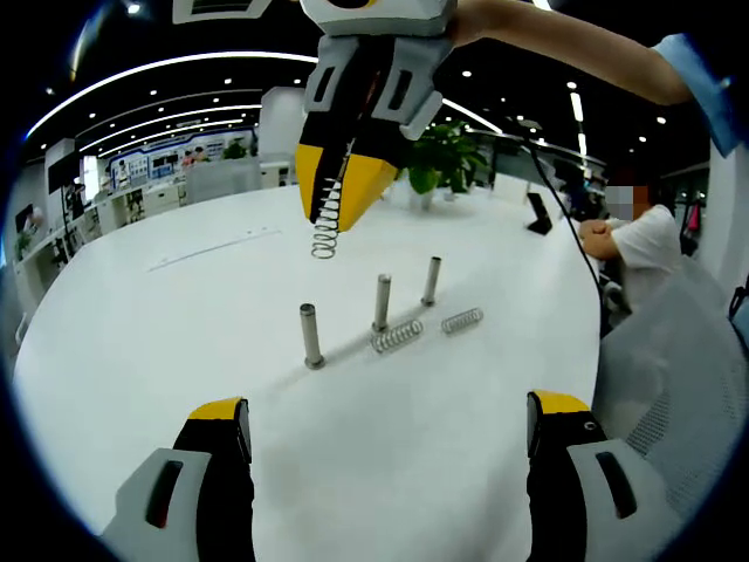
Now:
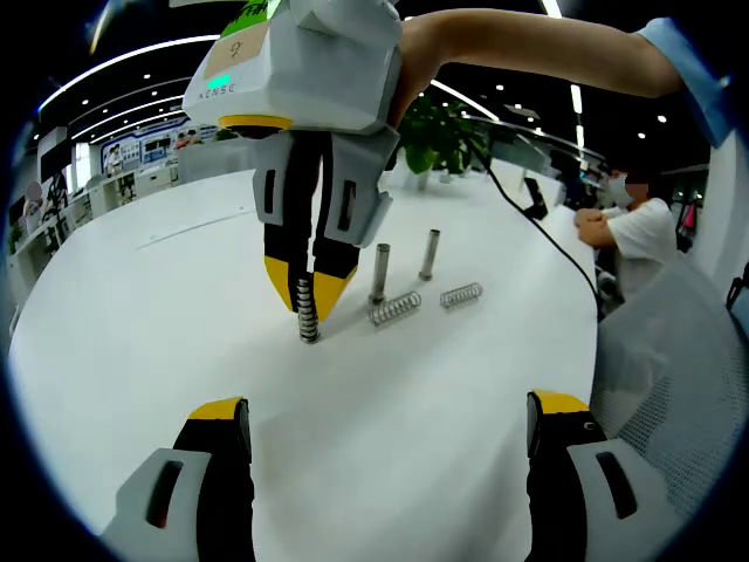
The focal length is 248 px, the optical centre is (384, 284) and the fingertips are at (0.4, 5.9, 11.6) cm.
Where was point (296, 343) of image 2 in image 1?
[301, 369]
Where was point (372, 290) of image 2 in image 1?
[376, 319]
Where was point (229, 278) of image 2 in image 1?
[238, 303]
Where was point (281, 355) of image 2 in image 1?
[287, 380]
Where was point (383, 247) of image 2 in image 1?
[384, 278]
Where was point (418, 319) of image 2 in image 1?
[420, 345]
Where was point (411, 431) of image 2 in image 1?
[412, 450]
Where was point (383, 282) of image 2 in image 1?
[385, 311]
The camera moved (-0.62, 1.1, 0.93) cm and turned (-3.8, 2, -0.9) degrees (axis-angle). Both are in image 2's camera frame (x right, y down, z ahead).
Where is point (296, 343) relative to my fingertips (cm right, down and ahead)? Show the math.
Match in image 1: (301, 369)
Lens distortion: small
Without the rotation = (301, 369) rotated by (3.8, -2, 0.9) degrees = (292, 351)
Parallax in y = 351 - 343 = 8 px, too small to triangulate
Estimated depth ≈ 18.5 cm
Right of the camera ≈ -7.0 cm
Down from the camera ≈ 4.7 cm
Offset = (right, down, depth) - fingertips = (-7.0, 4.7, 18.5) - (0.4, 5.9, 11.6) = (-7.4, -1.2, 6.9) cm
Between the fingers? no
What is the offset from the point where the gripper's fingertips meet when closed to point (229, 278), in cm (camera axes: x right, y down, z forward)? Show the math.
Match in image 1: (238, 303)
Lens distortion: too large to triangulate
Estimated depth ≈ 24.2 cm
Right of the camera ≈ -17.5 cm
Down from the camera ≈ -0.7 cm
Offset = (right, down, depth) - fingertips = (-17.5, -0.7, 24.2) - (0.4, 5.9, 11.6) = (-17.9, -6.6, 12.6) cm
Between the fingers? no
